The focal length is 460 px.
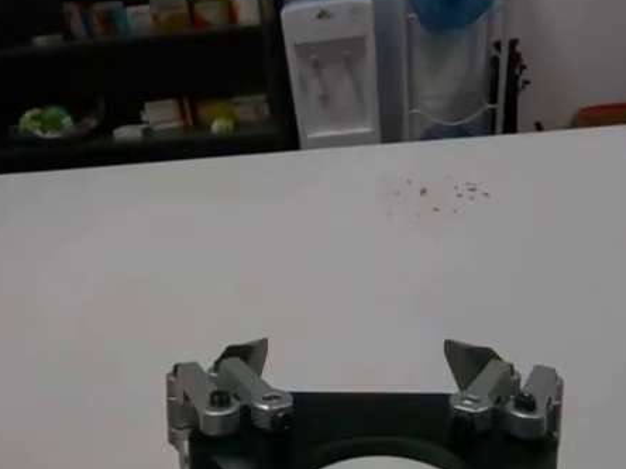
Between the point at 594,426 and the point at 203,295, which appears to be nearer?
the point at 594,426

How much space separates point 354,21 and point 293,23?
0.631 ft

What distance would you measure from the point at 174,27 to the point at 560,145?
1.61 metres

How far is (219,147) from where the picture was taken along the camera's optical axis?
2.01 meters

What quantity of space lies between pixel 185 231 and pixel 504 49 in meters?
1.38

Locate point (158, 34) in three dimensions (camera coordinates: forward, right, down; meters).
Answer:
(1.683, -0.552, -0.717)

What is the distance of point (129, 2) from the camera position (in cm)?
186.5

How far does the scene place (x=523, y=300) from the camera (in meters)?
0.35

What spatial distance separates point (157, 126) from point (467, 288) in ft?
5.99

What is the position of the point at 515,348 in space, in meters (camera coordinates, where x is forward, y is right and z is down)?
(0.316, 0.142, 0.080)

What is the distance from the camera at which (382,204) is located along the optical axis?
0.51 meters

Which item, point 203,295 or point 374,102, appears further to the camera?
point 374,102

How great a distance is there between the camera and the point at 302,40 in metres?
1.50

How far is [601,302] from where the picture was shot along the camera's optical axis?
1.117ft

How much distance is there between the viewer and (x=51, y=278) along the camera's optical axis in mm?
479

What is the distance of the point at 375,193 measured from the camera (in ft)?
1.76

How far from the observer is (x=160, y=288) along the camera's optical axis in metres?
0.44

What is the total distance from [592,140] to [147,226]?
0.57m

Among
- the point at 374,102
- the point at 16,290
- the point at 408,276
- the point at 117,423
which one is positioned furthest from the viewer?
the point at 374,102

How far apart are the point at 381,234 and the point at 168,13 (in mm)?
1646

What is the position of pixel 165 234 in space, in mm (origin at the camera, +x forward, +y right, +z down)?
(523, -164, 0)

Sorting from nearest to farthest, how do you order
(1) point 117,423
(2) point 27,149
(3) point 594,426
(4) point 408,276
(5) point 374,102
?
(3) point 594,426, (1) point 117,423, (4) point 408,276, (5) point 374,102, (2) point 27,149

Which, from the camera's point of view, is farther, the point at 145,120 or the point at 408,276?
the point at 145,120
